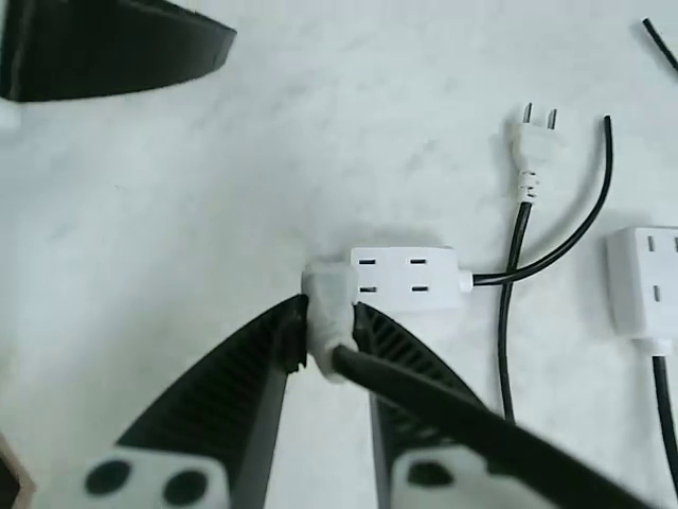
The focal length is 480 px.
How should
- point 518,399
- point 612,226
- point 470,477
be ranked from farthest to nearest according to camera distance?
1. point 612,226
2. point 518,399
3. point 470,477

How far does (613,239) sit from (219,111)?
0.20 metres

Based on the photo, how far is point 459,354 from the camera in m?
0.22

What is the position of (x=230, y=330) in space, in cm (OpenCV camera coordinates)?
(-4.6, 3.7, 21.7)

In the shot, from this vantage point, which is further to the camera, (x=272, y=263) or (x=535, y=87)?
(x=535, y=87)

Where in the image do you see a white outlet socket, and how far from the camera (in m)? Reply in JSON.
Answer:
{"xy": [408, 275], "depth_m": 0.207}

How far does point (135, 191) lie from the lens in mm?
237

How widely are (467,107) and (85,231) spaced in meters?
0.20

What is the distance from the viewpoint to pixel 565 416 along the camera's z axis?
0.21 metres

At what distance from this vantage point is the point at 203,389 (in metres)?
0.10

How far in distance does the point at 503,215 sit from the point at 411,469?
0.605ft

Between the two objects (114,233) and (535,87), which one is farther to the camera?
(535,87)

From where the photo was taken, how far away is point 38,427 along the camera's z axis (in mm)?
203

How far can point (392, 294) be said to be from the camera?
0.20 metres

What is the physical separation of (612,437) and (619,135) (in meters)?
0.15

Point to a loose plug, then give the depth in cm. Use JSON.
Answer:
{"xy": [535, 143], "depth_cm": 24.6}

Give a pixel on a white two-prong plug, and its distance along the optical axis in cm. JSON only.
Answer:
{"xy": [329, 301], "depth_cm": 12.6}

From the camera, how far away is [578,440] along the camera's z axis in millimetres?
206

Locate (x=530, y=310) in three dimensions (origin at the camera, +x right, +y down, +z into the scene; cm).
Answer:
(9.1, 2.9, 22.3)

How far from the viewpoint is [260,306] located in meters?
0.22
